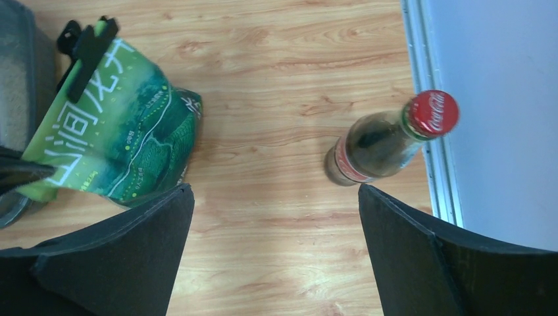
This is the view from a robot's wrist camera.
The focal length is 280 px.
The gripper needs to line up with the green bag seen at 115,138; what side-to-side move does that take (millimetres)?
Left: 168 mm.
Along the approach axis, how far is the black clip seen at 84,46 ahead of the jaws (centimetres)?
Around 15.1 cm.
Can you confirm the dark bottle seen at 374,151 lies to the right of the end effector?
Yes.
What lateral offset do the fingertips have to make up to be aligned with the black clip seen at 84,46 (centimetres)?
Left: 16.5 cm.
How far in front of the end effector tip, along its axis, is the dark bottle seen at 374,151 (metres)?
Around 0.068 m.
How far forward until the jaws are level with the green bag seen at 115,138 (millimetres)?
Around 126 mm.
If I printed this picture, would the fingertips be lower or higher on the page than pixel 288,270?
Higher.
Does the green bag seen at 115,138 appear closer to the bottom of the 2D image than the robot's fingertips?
No.
